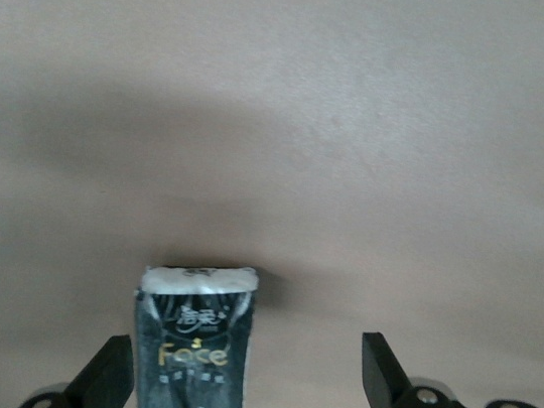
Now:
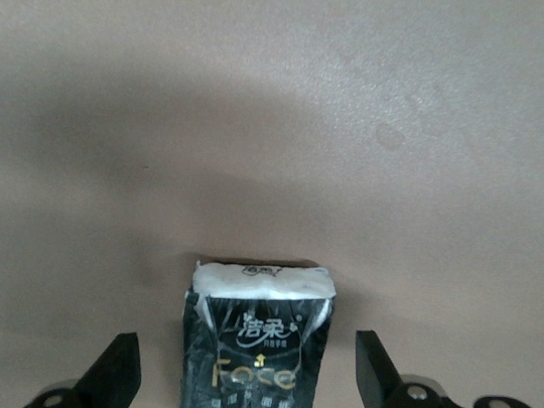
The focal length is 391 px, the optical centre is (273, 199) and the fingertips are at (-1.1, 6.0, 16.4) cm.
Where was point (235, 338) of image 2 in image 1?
[175, 326]
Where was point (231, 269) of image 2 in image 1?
[174, 271]
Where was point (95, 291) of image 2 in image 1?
[66, 290]
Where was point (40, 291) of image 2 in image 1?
[20, 293]
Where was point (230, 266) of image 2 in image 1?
[174, 269]
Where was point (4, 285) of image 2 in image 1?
out of view
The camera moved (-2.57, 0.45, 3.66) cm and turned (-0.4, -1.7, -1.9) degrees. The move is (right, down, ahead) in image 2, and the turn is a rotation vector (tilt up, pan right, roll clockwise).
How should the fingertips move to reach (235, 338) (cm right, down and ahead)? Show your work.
Match in image 1: (175, 326)
Lens distortion: small
Corrected for the turn = (175, 326) rotated by (0.4, 1.7, 1.9) degrees = (183, 319)
Shift in x = 183 - 235 = -52 px
Pixels from centre = 183 - 273 = -90 px
Depth = (focal length * move right - pixels from centre * move ahead) / shift = (391 * (-2.57) - (-90) * 3.66) / (-52) = (-1004.87 - (-329.4)) / (-52) = -675.47 / (-52) = 13.0 cm
Right of the camera = (x - centre x) * depth / focal length = (235 - 273) * 13.0 / 391 = -1.3 cm
Down from the camera = (y - centre y) * depth / focal length = (338 - 199) * 13.0 / 391 = 4.6 cm
From the fingertips = (right, down, depth) - fingertips = (-1.3, 4.6, 13.0) - (-1.1, 6.0, 16.4) = (-0.2, -1.4, -3.4) cm
If I closed now, would that point be between the fingertips? maybe
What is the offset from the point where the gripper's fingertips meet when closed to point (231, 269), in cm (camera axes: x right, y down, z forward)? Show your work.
Match in image 1: (174, 271)
Lens distortion: small
Corrected for the turn = (174, 271) rotated by (0.4, 1.7, 1.9) degrees = (184, 265)
Shift in x = 184 - 231 = -47 px
Pixels from centre = 184 - 273 = -89 px
Depth = (focal length * move right - pixels from centre * move ahead) / shift = (391 * (-2.57) - (-89) * 3.66) / (-47) = (-1004.87 - (-325.74)) / (-47) = -679.13 / (-47) = 14.4 cm
Right of the camera = (x - centre x) * depth / focal length = (231 - 273) * 14.4 / 391 = -1.5 cm
Down from the camera = (y - centre y) * depth / focal length = (269 - 199) * 14.4 / 391 = 2.6 cm
From the fingertips = (right, down, depth) - fingertips = (-1.5, 2.6, 14.4) - (-1.1, 6.0, 16.4) = (-0.4, -3.4, -2.0) cm
If I closed now, would that point be between the fingertips? no
